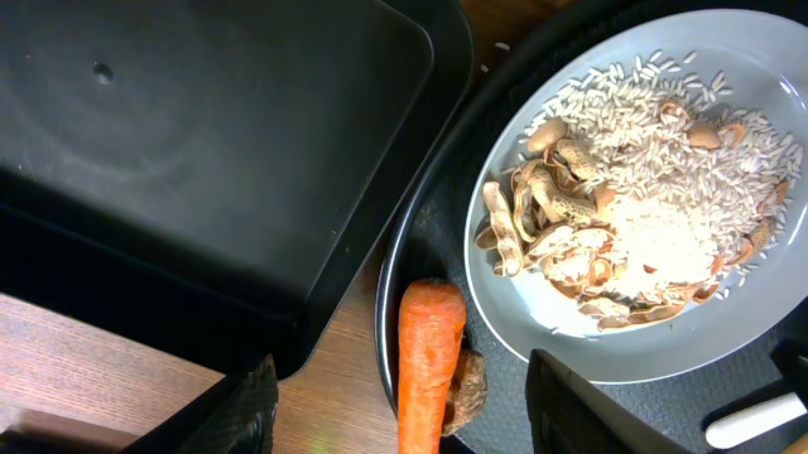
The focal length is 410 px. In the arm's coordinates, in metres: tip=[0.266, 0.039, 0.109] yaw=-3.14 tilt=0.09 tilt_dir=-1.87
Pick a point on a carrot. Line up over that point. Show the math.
Carrot: pixel (433, 304)
Where the gripper would land: (397, 223)
Error right in the image ~ 0.017 m
Error up in the image ~ -0.038 m
Image right, in the arm's axes = (cos(yaw), sin(yaw)) = (cos(-3.14), sin(-3.14)) = (-1.000, -0.002)
Image up, in the arm's axes = (-sin(yaw), cos(yaw)) = (0.002, -1.000)
Move = error right * image right + error up * image up = 0.017 * (-1.000, -0.002) + (-0.038) * (0.002, -1.000) = (-0.017, 0.038) m
Goal = tip + move = (0.266, 0.039) + (-0.017, 0.038) = (0.249, 0.077) m
Distance to move = sqrt((-0.017)**2 + 0.038**2) = 0.042 m
Lined up to begin with (within 0.02 m)? 0.042 >= 0.02, so no
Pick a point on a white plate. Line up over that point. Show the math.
White plate: pixel (748, 43)
Where the gripper would land: (397, 223)
Error right in the image ~ 0.145 m
Error up in the image ~ 0.078 m
Image right, in the arm's axes = (cos(yaw), sin(yaw)) = (cos(-3.14), sin(-3.14)) = (-1.000, -0.002)
Image up, in the arm's axes = (-sin(yaw), cos(yaw)) = (0.002, -1.000)
Move = error right * image right + error up * image up = 0.145 * (-1.000, -0.002) + 0.078 * (0.002, -1.000) = (-0.145, -0.078) m
Goal = tip + move = (0.266, 0.039) + (-0.145, -0.078) = (0.121, -0.039) m
Distance to move = sqrt((-0.145)**2 + (-0.078)**2) = 0.165 m
Lined up to begin with (within 0.02 m)? 0.165 >= 0.02, so no
